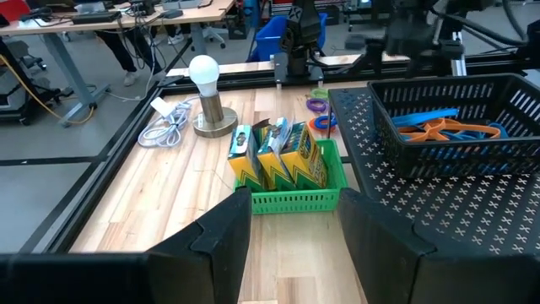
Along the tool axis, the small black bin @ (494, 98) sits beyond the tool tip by 8 inches.
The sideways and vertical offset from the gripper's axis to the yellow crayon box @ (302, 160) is 1 inch to the right and 3 inches down.
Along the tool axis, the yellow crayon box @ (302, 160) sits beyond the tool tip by 10 inches.
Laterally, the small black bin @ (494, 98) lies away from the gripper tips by 9 inches to the right.
